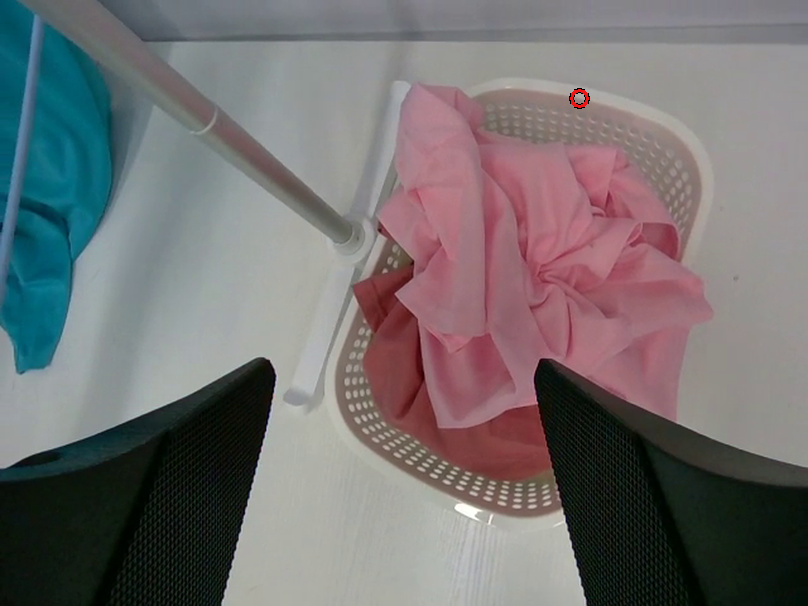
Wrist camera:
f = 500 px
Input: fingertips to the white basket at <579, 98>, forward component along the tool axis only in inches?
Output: Around 12.0 inches
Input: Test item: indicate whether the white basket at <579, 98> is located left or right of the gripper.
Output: Right
